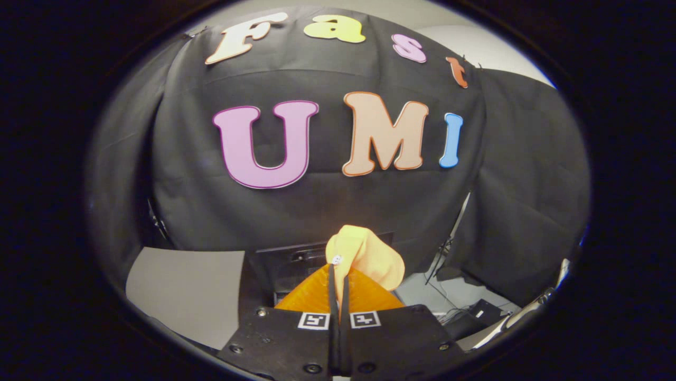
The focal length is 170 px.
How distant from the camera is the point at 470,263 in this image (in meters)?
1.095

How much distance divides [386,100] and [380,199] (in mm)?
442

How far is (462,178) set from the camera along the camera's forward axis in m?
0.805

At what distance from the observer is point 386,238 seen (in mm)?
472

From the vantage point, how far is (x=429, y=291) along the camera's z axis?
4.100 feet

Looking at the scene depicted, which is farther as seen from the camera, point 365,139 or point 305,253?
point 365,139

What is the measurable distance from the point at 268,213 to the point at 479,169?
122.5cm

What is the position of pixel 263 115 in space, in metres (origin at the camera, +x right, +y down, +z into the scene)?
(-0.237, -0.282, 0.427)

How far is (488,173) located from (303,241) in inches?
46.27

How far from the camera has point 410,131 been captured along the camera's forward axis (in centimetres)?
58.0

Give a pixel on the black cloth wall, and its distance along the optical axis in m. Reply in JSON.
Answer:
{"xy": [316, 201], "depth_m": 0.616}

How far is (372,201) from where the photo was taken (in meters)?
0.683

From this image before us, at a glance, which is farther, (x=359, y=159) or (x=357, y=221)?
(x=357, y=221)

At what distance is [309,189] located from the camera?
0.587 m

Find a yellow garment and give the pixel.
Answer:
[369, 256]

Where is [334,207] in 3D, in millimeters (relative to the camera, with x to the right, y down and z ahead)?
(-32, 42, 646)

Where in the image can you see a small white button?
[336,259]

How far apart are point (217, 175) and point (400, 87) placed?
0.739m

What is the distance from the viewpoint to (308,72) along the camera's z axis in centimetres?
39.2

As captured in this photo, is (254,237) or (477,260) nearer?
(254,237)
